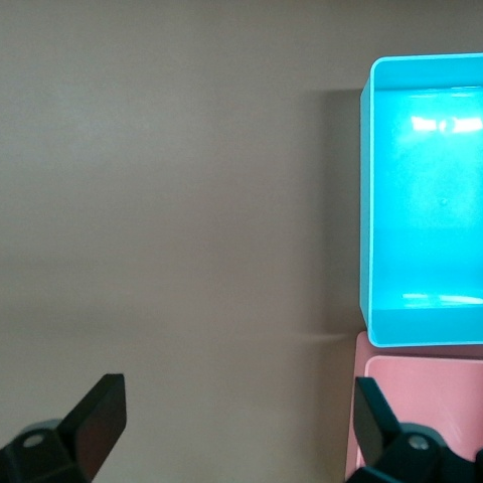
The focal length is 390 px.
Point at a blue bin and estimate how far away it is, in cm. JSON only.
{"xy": [468, 201], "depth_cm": 52.2}
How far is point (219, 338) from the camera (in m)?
0.561
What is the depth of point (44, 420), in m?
0.587
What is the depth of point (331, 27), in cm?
48.8
